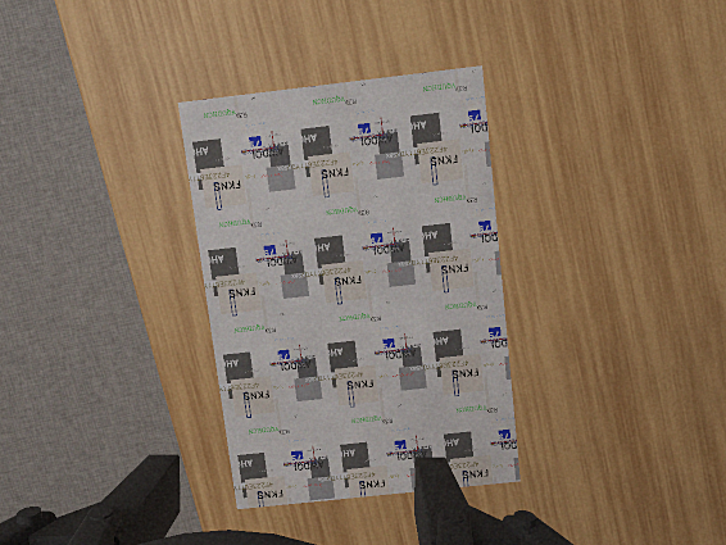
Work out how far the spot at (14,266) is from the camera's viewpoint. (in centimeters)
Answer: The camera is 110.9 centimeters from the spot at (14,266).
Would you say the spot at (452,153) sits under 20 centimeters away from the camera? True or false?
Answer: false
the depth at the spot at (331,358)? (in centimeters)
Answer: Roughly 42.0 centimeters.
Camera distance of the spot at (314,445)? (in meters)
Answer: About 0.428 meters.
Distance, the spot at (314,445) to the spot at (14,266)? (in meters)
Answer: Around 0.933 meters, point to point.
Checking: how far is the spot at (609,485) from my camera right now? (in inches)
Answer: That's 16.7 inches.
